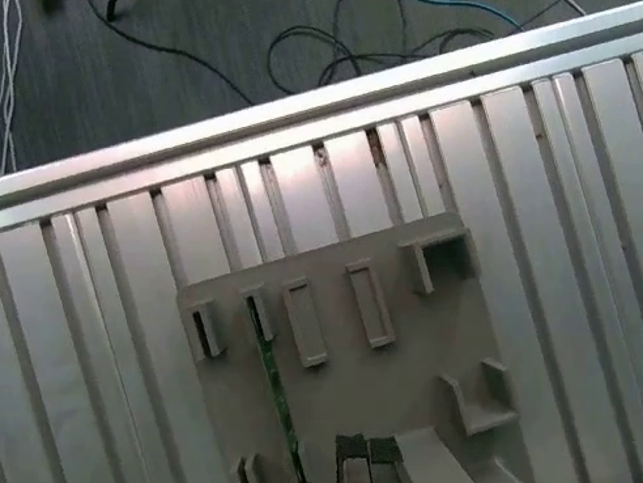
Q1. Roughly how far is pixel column 458, row 474 from the slatted aluminium bench at column 571, row 200 in the actual scene? No need to be exact.
A1. 8 in.

Q2. Estimate depth: the slatted aluminium bench at column 571, row 200. No need to be exact.
A2. 15 in.

Q3. More than 20 in between the camera and pixel column 531, row 138?
A3. No.

Q4. Guess how far pixel column 565, row 301 is from the lens. No need to be exact.
A4. 15 in.

Q5. distance camera pixel column 184, row 291
No need to be exact.
A5. 14 in.

